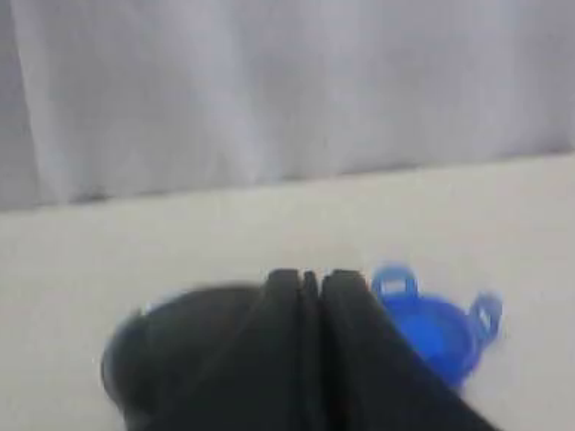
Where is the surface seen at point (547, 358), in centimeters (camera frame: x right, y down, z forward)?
(16.2, 8.9, 45.8)

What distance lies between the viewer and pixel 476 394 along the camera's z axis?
436mm

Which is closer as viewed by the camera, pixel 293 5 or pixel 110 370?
pixel 110 370

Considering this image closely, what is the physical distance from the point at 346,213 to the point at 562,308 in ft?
0.710

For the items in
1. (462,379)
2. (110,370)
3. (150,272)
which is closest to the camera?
(110,370)

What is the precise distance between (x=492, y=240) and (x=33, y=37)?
42.1 cm

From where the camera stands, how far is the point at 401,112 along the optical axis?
2.301 feet

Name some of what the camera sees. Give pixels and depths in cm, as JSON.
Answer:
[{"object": "blue lid", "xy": [436, 330], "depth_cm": 49.1}]

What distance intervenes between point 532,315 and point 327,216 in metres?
0.216

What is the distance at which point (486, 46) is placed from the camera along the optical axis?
683 mm

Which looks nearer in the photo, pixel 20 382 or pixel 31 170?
pixel 20 382

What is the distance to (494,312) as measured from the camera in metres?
0.490

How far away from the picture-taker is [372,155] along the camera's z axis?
71.8 centimetres

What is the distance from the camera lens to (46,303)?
1.868 feet

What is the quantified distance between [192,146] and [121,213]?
9.1cm

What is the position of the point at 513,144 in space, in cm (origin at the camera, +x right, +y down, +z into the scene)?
(23.0, -7.2, 73.2)

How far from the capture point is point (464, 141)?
2.376ft

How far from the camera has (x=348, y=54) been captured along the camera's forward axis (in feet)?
2.194
